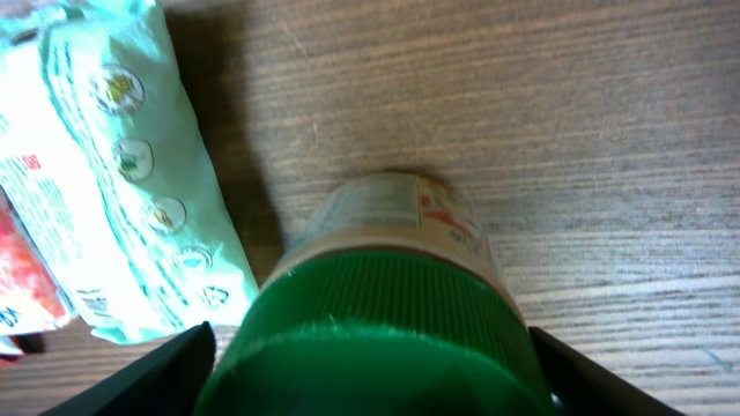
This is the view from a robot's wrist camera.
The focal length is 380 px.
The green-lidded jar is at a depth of 2.2 inches.
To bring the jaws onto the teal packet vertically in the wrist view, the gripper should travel 1.3 inches up.
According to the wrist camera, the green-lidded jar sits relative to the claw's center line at 1.2 inches up.
